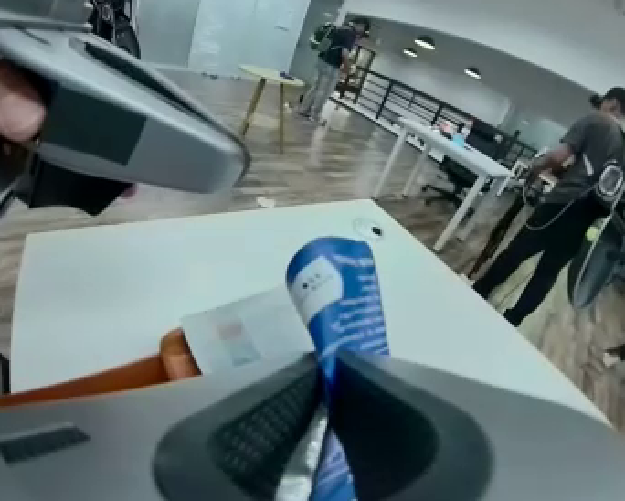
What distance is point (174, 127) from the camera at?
Around 8.4 centimeters
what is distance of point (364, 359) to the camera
Around 10.0 centimeters
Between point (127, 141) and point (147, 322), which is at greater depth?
Point (147, 322)
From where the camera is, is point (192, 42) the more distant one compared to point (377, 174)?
Yes
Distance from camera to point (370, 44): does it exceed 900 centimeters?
No
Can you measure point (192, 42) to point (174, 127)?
Around 543.8 centimeters
